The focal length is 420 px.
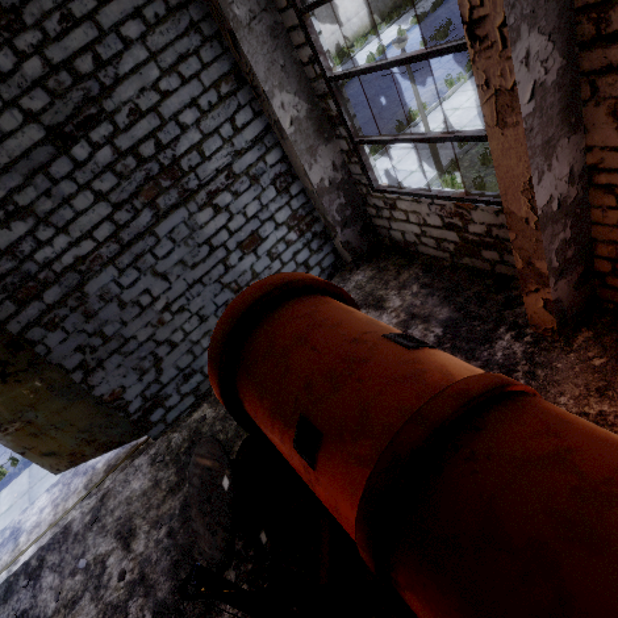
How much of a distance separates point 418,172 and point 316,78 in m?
5.43

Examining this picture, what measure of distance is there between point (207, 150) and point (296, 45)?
7.00ft

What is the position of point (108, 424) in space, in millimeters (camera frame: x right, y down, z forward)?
(-4080, 2356, 8127)

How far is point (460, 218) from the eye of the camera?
6878 mm

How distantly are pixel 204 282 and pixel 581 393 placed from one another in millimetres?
6033

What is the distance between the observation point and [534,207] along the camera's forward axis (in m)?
4.58

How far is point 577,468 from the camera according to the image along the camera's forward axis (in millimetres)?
2610

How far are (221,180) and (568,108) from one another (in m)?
5.08

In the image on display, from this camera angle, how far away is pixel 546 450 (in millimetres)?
2770

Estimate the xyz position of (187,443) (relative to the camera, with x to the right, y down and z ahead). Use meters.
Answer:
(-2.35, 2.61, 7.75)

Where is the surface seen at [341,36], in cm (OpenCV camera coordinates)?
(179, -1604, 2672)

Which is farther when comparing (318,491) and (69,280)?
(69,280)

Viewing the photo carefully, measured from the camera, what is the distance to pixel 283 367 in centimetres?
461

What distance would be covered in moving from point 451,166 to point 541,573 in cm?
1030

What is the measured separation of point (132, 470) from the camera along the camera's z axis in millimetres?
7909

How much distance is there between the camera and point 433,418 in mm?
3189

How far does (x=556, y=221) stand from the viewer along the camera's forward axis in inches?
190

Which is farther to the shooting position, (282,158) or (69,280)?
(282,158)

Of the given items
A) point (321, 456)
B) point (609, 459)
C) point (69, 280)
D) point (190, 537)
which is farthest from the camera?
point (69, 280)

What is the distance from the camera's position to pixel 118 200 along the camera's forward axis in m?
6.67

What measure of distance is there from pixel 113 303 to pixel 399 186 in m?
5.46

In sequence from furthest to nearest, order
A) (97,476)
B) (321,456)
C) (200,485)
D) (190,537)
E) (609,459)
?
(97,476)
(190,537)
(200,485)
(321,456)
(609,459)
